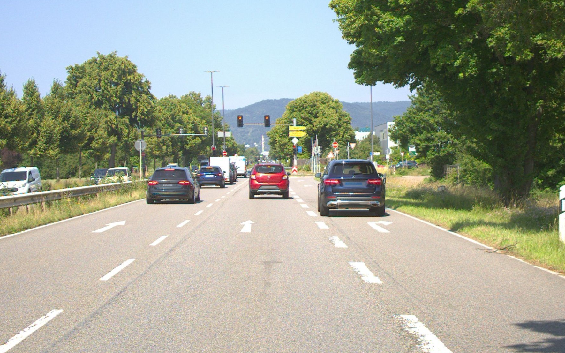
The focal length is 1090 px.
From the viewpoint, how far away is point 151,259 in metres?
17.2

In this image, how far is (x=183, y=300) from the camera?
477 inches

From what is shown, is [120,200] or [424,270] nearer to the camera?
[424,270]

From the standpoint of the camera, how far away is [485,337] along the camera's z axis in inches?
379

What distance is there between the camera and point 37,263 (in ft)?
54.1

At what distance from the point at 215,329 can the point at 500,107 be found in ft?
83.0

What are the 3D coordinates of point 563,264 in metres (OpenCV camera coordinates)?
(4.06, 1.27, 15.83)

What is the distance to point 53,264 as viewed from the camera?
643 inches

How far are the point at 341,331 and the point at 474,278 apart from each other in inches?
202

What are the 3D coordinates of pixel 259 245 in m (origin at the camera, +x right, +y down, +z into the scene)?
(-0.42, 1.26, 20.01)

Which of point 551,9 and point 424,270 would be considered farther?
point 551,9

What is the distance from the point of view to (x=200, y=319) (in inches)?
417

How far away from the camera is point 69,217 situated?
29.3 metres

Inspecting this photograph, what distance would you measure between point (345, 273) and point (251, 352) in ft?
21.5

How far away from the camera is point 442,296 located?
12.6 meters

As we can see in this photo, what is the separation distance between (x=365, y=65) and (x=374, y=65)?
1.32ft

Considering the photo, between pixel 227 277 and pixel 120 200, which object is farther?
pixel 120 200

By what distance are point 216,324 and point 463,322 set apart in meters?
2.43

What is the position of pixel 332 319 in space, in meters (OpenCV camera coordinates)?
(0.49, 1.39, 10.74)

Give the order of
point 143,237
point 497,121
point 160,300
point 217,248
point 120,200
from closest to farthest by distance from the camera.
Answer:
point 160,300, point 217,248, point 143,237, point 497,121, point 120,200

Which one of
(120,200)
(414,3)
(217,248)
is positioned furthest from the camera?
(120,200)

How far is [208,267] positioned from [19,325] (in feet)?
19.1

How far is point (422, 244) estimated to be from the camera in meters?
20.5
